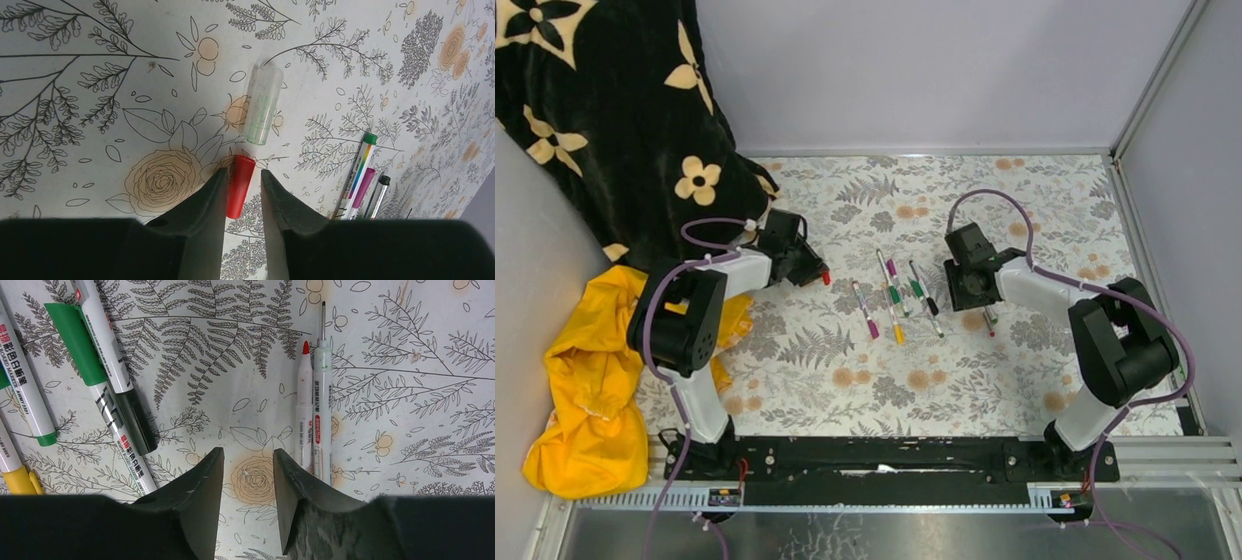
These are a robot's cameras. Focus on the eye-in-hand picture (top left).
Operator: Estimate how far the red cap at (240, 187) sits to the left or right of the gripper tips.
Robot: left by 3 mm
